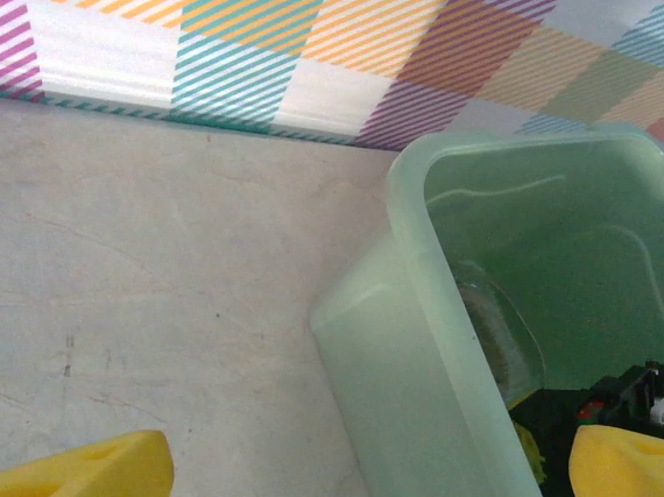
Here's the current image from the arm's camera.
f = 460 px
Prompt: Which way should I jog the tool to line it up with the mint-green plastic bin at (584, 222), left or right?
Response: right

Prompt: How much more forward travel do the fingers need to be level with the mint-green plastic bin at (584, 222)? Answer in centimetres. No need to be exact.
Response: 28

